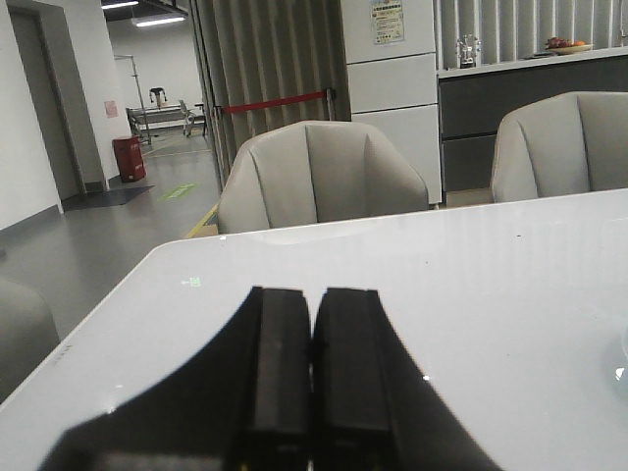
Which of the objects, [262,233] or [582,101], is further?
[582,101]

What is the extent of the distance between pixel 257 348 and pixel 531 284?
1.841ft

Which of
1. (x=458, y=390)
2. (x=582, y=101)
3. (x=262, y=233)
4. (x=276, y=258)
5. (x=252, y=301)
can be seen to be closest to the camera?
(x=252, y=301)

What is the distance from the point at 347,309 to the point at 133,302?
2.084 ft

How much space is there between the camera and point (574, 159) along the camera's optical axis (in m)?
1.068

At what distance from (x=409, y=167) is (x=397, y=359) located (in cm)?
106.0

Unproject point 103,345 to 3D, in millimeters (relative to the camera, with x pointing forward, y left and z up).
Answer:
(568, 248, -155)

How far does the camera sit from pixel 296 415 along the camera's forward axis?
7.7cm

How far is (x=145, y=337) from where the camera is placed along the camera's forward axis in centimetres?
57.4

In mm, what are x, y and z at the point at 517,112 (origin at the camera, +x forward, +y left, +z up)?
(1103, -462, 231)

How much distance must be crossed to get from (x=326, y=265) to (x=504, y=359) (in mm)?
321

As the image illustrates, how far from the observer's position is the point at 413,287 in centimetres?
60.9

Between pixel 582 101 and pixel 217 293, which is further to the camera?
pixel 582 101

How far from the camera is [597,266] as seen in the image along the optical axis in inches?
23.77

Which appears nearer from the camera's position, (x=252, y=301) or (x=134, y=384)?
(x=252, y=301)

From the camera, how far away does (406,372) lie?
8.7 centimetres

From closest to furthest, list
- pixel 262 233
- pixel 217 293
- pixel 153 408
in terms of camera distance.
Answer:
pixel 153 408 < pixel 217 293 < pixel 262 233

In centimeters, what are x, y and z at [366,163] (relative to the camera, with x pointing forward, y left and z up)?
(116.3, -12.5, 12.2)

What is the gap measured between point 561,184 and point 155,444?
114.8 cm

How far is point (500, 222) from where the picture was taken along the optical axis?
80.2 cm

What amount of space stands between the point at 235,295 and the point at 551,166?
2.548 ft

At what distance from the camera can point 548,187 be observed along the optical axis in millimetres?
1056

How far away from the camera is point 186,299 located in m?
0.661
